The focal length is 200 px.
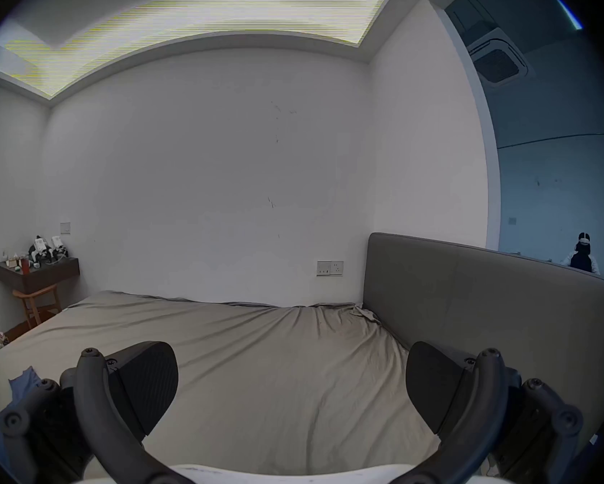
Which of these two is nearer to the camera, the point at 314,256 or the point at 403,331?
the point at 403,331

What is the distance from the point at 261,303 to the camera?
1272 millimetres

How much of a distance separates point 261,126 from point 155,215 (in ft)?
2.903

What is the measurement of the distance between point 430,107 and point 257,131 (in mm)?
993

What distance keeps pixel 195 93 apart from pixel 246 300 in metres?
1.461

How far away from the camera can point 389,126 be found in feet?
3.648

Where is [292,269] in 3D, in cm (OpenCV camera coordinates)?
(-6.2, 17.0, 127.9)

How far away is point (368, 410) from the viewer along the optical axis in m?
0.471

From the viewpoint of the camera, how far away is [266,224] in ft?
4.013

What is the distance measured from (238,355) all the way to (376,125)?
1.605 metres

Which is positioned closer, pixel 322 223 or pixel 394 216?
pixel 394 216

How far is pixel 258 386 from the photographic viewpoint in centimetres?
57.2

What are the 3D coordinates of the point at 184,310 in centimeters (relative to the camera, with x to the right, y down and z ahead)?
(-69.1, 40.3, 103.6)

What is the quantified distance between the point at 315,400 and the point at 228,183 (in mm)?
1178

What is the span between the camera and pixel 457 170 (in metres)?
0.644

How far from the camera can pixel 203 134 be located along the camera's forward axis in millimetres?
1092

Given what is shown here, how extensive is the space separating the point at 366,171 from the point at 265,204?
0.700 m

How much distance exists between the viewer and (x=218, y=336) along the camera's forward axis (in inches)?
33.01

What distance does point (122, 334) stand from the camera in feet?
2.159

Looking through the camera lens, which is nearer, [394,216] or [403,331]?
[403,331]

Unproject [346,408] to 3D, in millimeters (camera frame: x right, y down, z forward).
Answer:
(146, 509, 486)
